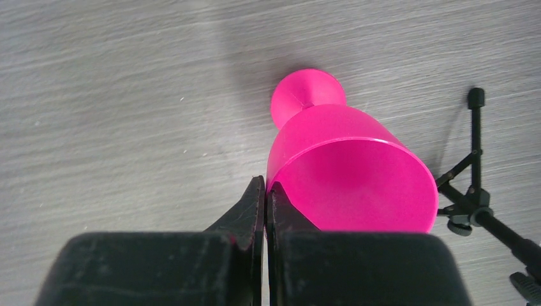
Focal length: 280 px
[request] Determine whether the spot at pixel x=138, y=136 is positioned farther from the camera than the spot at pixel x=330, y=179. (Y/N)
[reply] Y
[request] Say whether the spot at pixel x=245, y=171 is located less than 20 inches from the camera that shot this. (Y/N)
[reply] Y
[request] Give the depth of the spot at pixel x=143, y=156 relative to the camera. Measure in inches.
[reply] 11.9
[request] Taking 2.9 inches as the threshold, is the spot at pixel x=361, y=192 beyond it from the camera? (Y/N)
[reply] Y
[request] Is the camera more than 39 inches away from the spot at pixel x=484, y=285? (Y/N)
[reply] N
[request] So how far away from us is the spot at pixel x=193, y=26 in this picture (inches)?
[reply] 10.2
[request] How long would a straight line from the spot at pixel x=330, y=179 to the spot at pixel x=193, y=26 be (inches)?
[reply] 7.7
